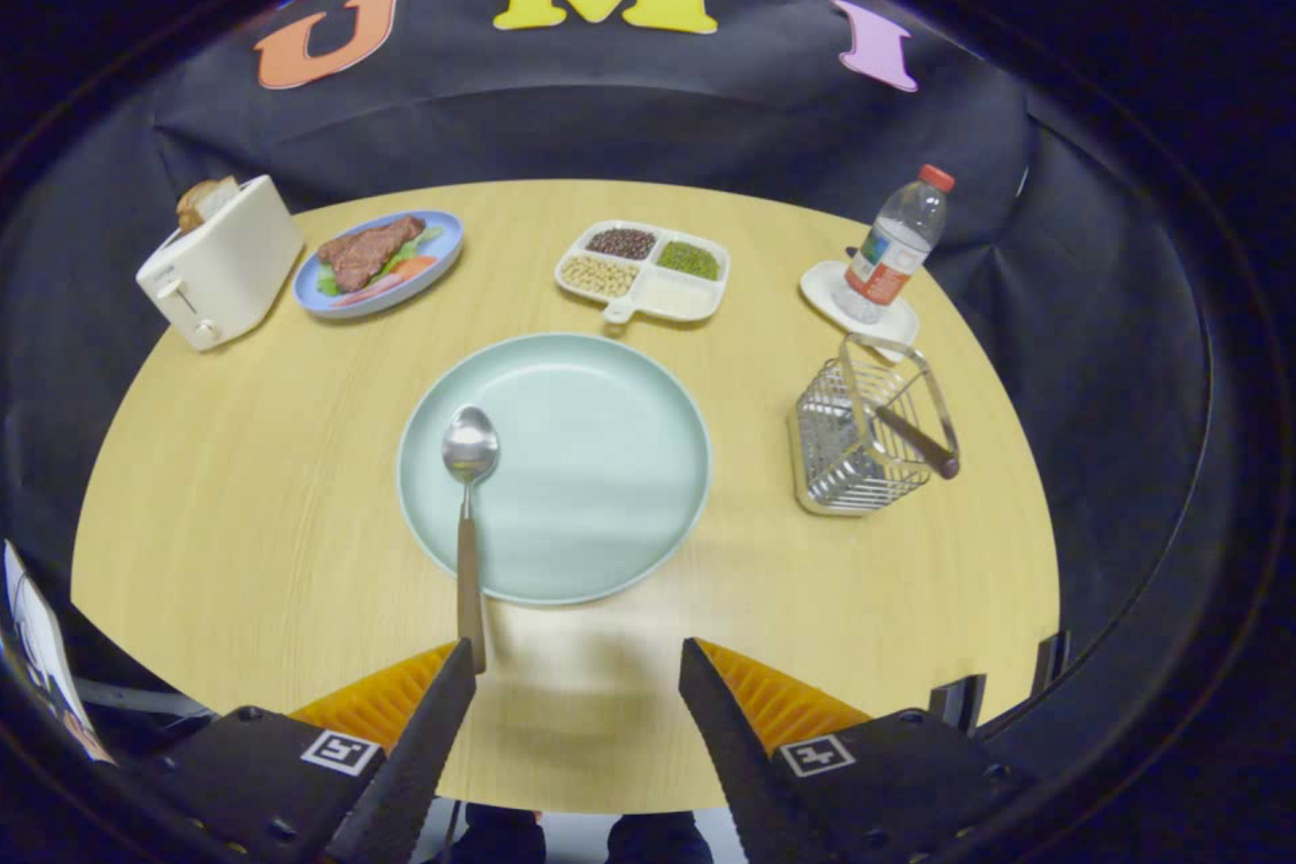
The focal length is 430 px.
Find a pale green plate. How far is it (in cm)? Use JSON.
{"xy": [609, 507], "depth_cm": 27.2}
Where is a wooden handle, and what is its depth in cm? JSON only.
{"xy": [916, 442], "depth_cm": 19.4}
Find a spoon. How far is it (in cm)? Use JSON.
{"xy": [468, 507], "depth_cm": 24.8}
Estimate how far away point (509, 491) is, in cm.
27.8
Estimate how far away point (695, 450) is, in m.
0.282
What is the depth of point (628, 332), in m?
0.362
